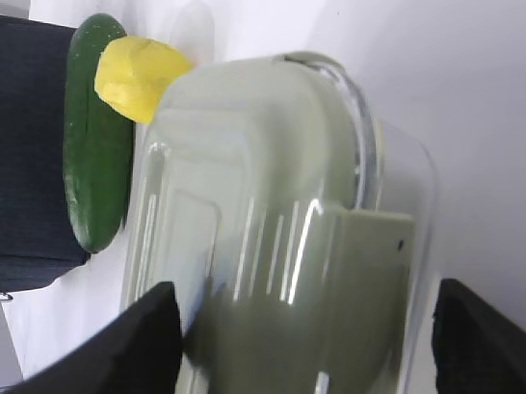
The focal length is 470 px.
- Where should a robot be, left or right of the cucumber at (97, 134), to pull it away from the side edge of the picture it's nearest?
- right
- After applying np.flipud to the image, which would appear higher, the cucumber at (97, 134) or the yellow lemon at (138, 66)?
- the cucumber
